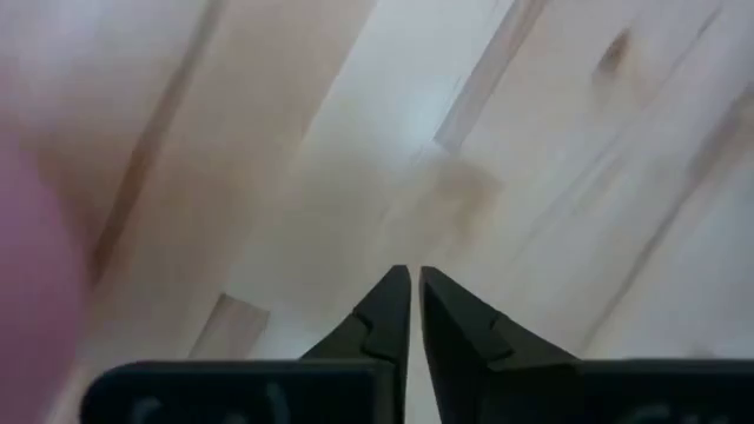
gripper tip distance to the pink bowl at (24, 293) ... 15.2 centimeters
